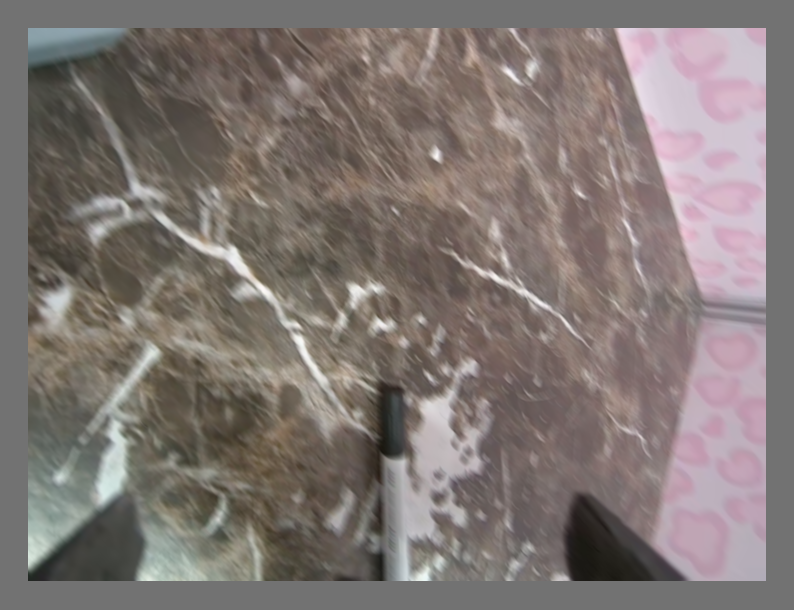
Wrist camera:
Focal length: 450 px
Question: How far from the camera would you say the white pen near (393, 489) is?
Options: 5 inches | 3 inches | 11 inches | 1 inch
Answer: 11 inches

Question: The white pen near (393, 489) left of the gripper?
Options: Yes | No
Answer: No

